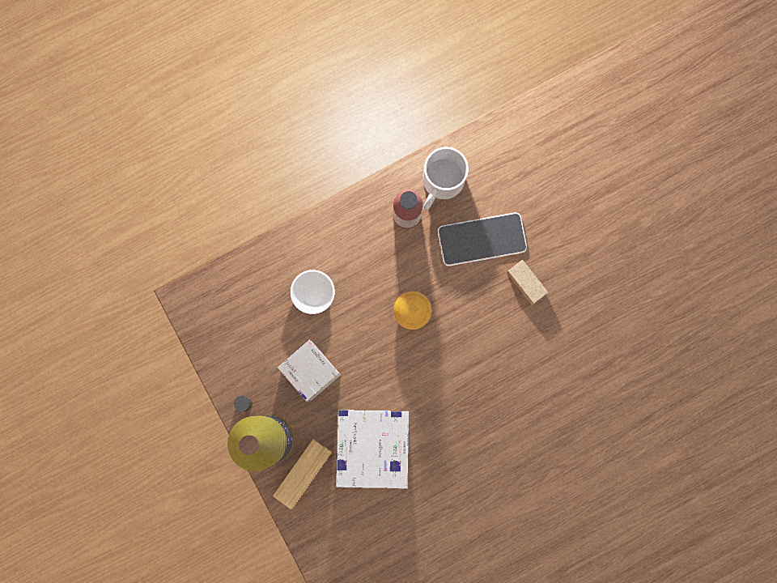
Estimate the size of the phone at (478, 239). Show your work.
Real size ≈ 15.6 cm
Edges: (441, 246), (523, 231)
Size in pixels = sqrt((523 - 441)^2 + (246 - 231)^2) = 83 px
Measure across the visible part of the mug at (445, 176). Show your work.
Real size ≈ 9.3 cm
Edges: (444, 147), (446, 198)
Size in pixels = sqrt((446 - 444)^2 + (198 - 147)^2) = 51 px
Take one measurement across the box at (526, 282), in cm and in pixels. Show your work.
Real size ≈ 7.4 cm
Edges: (514, 266), (539, 298)
Size in pixels = sqrt((539 - 514)^2 + (298 - 266)^2) = 41 px
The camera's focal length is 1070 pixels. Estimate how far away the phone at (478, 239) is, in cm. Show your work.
Distance = focal length * real size / size in pixels = 1070 * 15.6 / 83 = 201.1 cm
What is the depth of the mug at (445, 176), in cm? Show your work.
Distance = focal length * real size / size in pixels = 1070 * 9.3 / 51 = 195.1 cm
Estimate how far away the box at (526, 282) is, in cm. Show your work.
Distance = focal length * real size / size in pixels = 1070 * 7.4 / 41 = 193.1 cm
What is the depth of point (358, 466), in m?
1.87
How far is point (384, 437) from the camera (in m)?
1.87
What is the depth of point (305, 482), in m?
1.91
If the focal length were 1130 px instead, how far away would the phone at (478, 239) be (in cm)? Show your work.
Distance = focal length * real size / size in pixels = 1130 * 15.6 / 83 = 212.4 cm
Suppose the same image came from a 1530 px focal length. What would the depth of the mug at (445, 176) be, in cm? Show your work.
Distance = focal length * real size / size in pixels = 1530 * 9.3 / 51 = 279.0 cm
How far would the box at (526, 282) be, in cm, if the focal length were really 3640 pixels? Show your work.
Distance = focal length * real size / size in pixels = 3640 * 7.4 / 41 = 657.0 cm
